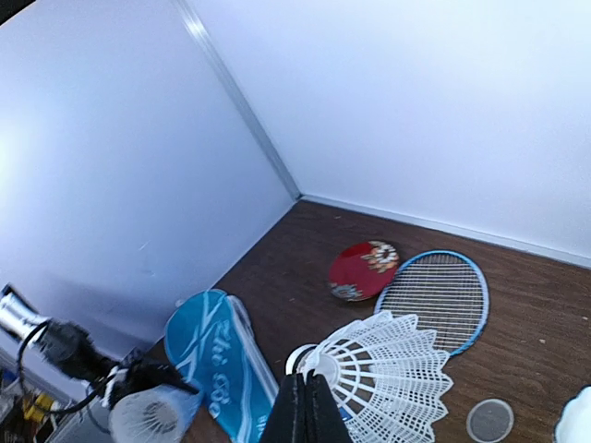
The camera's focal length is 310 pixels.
Query: For my lab report, what is the width of the small red round dish at (366, 267) in millimetres?
Result: 153
Query: The small red round dish at (366, 267) is how far from the camera in millimetres?
Result: 653
